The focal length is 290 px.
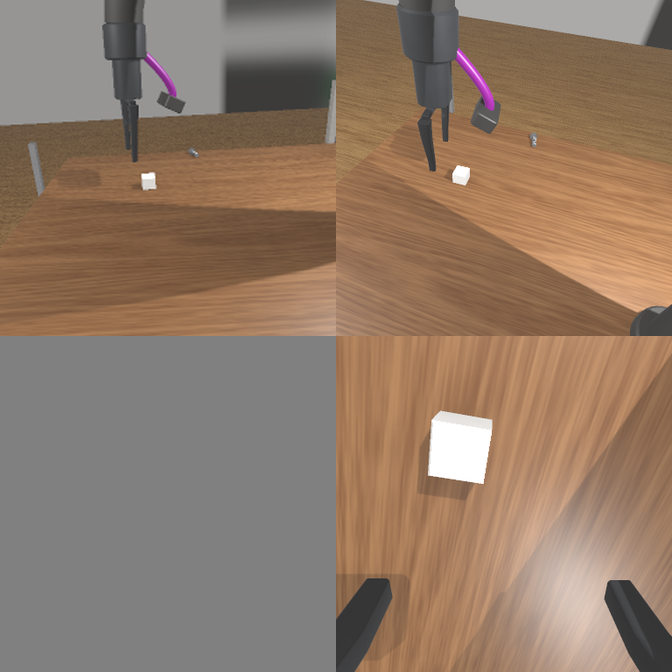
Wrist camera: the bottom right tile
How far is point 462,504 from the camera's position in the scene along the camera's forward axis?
17.2cm

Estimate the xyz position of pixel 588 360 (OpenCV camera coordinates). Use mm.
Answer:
(40, -67, 139)

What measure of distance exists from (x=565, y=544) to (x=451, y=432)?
10.3cm

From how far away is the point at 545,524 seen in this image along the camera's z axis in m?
0.18

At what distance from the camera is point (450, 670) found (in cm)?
24.3

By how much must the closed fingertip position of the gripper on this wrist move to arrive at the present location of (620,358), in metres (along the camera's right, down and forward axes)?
(0.057, -0.098, 0.038)

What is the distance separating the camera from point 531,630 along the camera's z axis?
223mm

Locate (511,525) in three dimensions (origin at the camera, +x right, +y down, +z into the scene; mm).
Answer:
(5, 13, 180)

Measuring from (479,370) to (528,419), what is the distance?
3.3 centimetres

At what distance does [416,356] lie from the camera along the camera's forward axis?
13.6cm

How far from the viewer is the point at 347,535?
0.18 metres

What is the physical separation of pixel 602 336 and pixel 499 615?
0.602ft

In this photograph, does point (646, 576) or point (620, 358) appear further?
point (646, 576)

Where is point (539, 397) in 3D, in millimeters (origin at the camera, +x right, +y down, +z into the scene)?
(18, -53, 146)

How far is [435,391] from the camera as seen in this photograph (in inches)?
5.65

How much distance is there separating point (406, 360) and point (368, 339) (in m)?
0.02

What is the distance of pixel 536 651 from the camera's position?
23.4cm

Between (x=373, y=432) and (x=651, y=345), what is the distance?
142 millimetres

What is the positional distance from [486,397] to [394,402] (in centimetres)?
4.6

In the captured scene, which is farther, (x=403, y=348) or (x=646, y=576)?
(x=646, y=576)

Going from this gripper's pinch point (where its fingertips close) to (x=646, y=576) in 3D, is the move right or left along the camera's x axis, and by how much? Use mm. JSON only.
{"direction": "right", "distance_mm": 98}

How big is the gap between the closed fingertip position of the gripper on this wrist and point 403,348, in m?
0.12

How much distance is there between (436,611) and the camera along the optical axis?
0.21m
